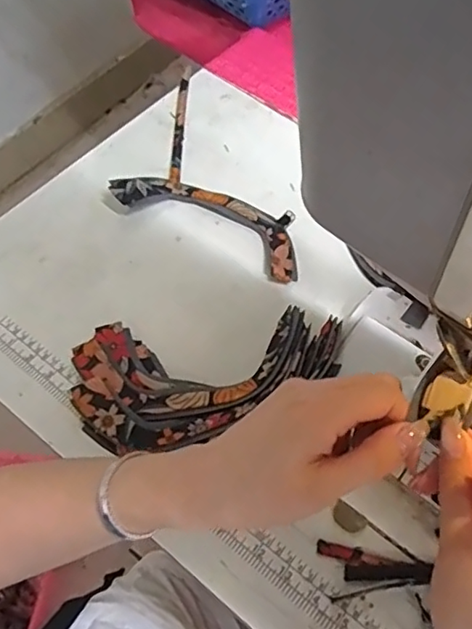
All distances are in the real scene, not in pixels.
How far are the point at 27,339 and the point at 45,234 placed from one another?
109mm

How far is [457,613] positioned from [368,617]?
17.9 cm

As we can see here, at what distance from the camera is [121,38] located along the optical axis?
166.9 cm

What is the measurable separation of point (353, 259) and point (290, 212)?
8.2cm

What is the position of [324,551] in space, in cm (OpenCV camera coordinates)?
(6.9, 17.7, 43.2)

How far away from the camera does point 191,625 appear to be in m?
0.58

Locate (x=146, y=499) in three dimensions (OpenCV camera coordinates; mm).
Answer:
(-46, 100, 322)

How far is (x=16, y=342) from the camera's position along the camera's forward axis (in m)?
0.54

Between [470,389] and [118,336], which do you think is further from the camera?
[118,336]

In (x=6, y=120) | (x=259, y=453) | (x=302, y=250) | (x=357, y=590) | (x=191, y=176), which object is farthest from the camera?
(x=6, y=120)

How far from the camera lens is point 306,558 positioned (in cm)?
43.2

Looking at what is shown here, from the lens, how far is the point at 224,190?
61.0cm

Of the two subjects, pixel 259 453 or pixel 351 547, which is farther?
pixel 351 547

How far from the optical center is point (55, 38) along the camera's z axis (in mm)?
1539

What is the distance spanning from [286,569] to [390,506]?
0.09 m

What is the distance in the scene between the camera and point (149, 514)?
0.32 m

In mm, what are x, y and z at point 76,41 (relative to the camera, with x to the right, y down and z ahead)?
(-421, -742, 1582)

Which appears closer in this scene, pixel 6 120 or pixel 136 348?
pixel 136 348

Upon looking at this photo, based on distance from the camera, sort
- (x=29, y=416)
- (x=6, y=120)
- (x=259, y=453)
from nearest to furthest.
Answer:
(x=259, y=453) → (x=29, y=416) → (x=6, y=120)

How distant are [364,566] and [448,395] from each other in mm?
195

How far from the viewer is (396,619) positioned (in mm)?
407

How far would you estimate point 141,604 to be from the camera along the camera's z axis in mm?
570

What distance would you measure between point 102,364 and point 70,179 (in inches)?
9.03
